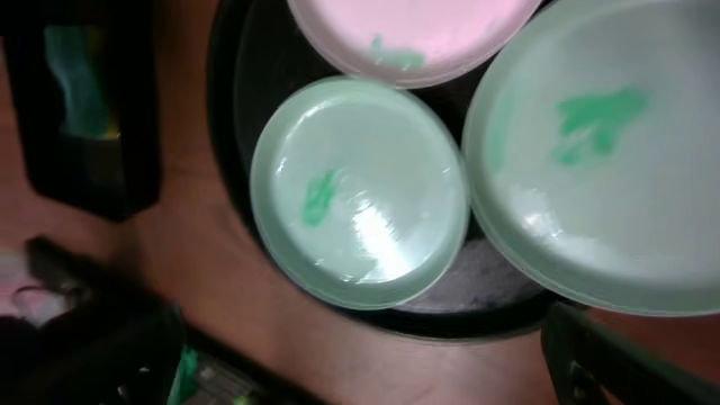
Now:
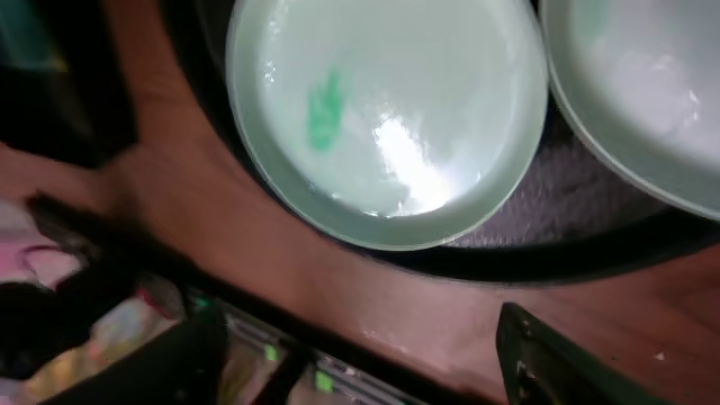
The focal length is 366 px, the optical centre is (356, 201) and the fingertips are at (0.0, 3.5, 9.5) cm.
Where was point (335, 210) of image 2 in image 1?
[317, 274]
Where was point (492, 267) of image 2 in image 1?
[435, 326]
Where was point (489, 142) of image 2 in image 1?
[432, 233]
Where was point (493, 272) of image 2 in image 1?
[436, 331]
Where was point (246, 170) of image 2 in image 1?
[251, 235]
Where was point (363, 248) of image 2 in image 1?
[335, 306]
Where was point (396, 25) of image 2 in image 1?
[375, 149]
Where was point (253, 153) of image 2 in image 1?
[260, 222]
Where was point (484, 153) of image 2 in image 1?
[429, 240]
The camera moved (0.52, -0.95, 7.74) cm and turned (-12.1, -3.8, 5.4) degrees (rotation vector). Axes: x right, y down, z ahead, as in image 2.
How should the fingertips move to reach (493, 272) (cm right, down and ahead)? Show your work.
Same point in image 1: (436, 331)
Lens distortion: small
Without the rotation = (436, 331) rotated by (12.1, 3.8, -5.4) degrees = (465, 242)
Parallax in y = 242 - 272 = -30 px
Pixels from centre = 242 - 201 = 41 px
Depth = (focal length * move down - pixels from centre * move ahead) / parallax = (366 * (-0.95) - 41 * 7.74) / (-30) = (-347.7 - 317.34) / (-30) = -665.04 / (-30) = 22.2 cm
Right of the camera = (x - centre x) * depth / focal length = (493 - 356) * 22.2 / 366 = 8.3 cm
Down from the camera = (y - centre y) * depth / focal length = (272 - 201) * 22.2 / 366 = 4.3 cm
From the fingertips = (right, down, depth) - fingertips = (8.3, 4.3, 22.2) - (0.0, 3.5, 9.5) = (8.3, 0.8, 12.7) cm
Would closing now pinch that exact spot? no
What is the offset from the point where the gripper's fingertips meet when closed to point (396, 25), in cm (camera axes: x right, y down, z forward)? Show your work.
Same point in image 1: (375, 149)
Lens distortion: small
Without the rotation = (375, 149) rotated by (12.1, 3.8, -5.4) degrees = (392, 63)
Parallax in y = 63 - 25 = 38 px
Pixels from centre = 63 - 201 = -138 px
Depth = (focal length * move down - pixels from centre * move ahead) / parallax = (366 * (-0.95) - (-138) * 7.74) / 38 = (-347.7 - (-1068.12)) / 38 = 720.42 / 38 = 19.0 cm
Right of the camera = (x - centre x) * depth / focal length = (396 - 356) * 19.0 / 366 = 2.1 cm
Down from the camera = (y - centre y) * depth / focal length = (25 - 201) * 19.0 / 366 = -9.1 cm
From the fingertips = (right, down, depth) - fingertips = (2.1, -9.1, 19.0) - (0.0, 3.5, 9.5) = (2.1, -12.6, 9.5) cm
Would closing now pinch that exact spot? no
